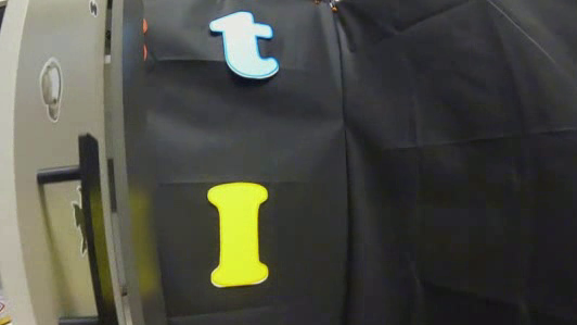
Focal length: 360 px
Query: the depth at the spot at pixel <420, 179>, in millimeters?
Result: Roughly 869 millimeters
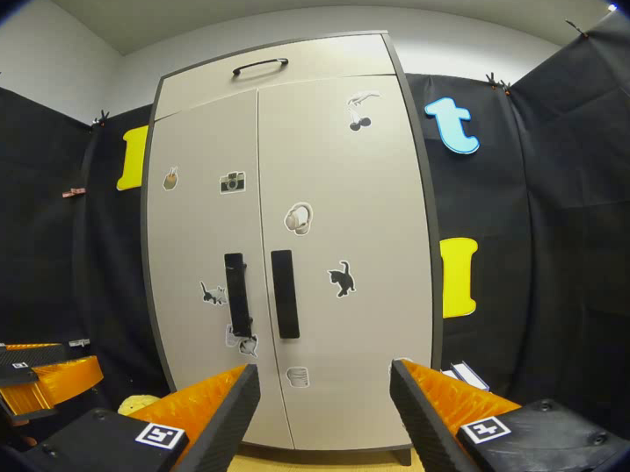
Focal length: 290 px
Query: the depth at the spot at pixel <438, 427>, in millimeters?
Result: Roughly 68 millimeters
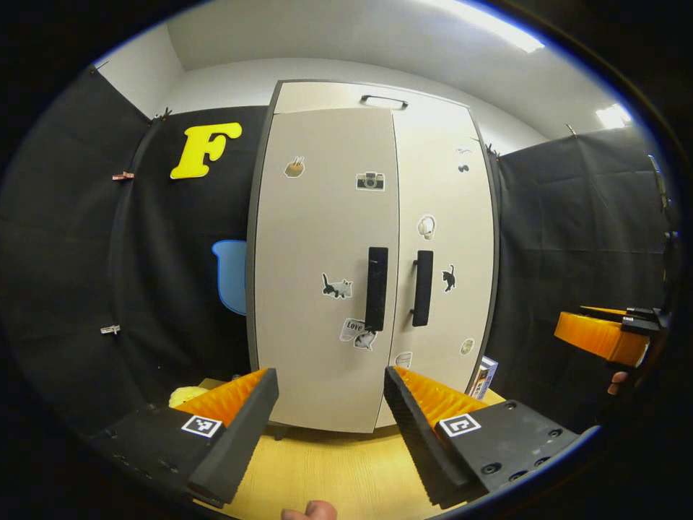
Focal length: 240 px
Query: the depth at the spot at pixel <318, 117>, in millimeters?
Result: Roughly 379 millimeters
